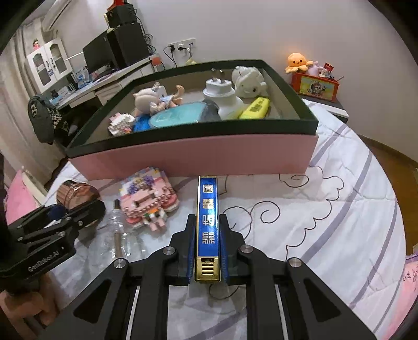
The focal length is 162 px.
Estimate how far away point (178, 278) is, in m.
0.06
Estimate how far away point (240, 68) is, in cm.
22.7
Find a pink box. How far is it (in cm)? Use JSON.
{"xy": [198, 156], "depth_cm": 13.9}
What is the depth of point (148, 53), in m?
0.99
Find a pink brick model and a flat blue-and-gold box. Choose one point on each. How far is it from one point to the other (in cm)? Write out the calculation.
Pink brick model: at (148, 201), depth ≈ 12.8 cm
Flat blue-and-gold box: at (207, 224), depth ≈ 10.3 cm
Offset in the image plane ≈ 5.0 cm
Depth offset = 12.8 − 10.3 = 2.5 cm
Straight-line distance = √(offset in the image plane² + depth offset²) = √(5.0² + 2.5²) = 5.6 cm
